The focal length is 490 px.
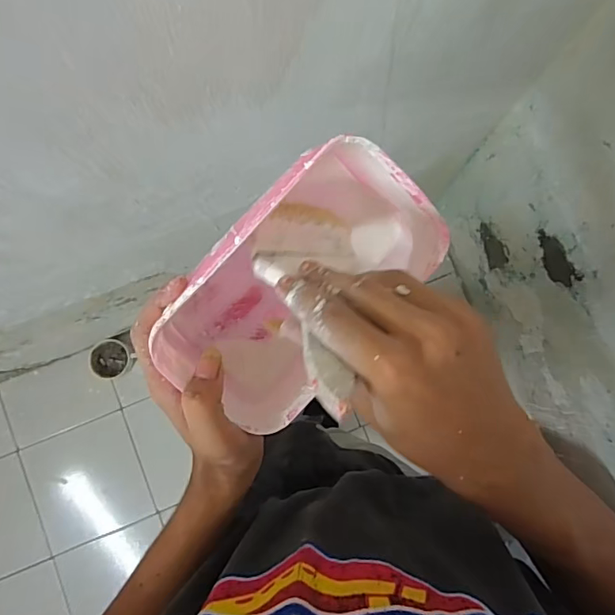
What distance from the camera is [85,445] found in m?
1.432

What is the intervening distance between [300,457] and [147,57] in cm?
37.1

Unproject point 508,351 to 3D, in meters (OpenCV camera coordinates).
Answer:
(0.518, 0.112, 1.251)

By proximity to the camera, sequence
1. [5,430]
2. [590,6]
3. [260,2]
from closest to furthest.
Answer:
[260,2] → [590,6] → [5,430]

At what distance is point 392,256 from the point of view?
1.213 ft

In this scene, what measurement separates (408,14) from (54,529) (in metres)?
1.502

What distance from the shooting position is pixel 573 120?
70.4 cm

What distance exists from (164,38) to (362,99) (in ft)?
0.919

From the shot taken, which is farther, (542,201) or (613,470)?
(613,470)

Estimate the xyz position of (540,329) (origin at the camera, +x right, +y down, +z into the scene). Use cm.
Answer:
(51.3, 4.8, 106.5)

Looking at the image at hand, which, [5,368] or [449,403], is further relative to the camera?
[5,368]

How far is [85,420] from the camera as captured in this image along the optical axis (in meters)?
1.421

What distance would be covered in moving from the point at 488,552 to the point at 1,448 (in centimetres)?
144.5

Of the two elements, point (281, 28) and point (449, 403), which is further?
point (281, 28)

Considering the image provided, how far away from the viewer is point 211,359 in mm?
304

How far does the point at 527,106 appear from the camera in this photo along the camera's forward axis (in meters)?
0.798

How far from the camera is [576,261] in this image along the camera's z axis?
834 millimetres

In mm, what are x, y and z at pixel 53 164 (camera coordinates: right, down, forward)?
(-239, -135, 462)

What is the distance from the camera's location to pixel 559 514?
0.275 metres

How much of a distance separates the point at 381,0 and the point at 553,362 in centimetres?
89.6

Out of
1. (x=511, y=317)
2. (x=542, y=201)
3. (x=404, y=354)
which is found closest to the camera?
(x=404, y=354)

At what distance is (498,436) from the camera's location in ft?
0.810

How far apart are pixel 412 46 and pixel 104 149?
33.3 centimetres
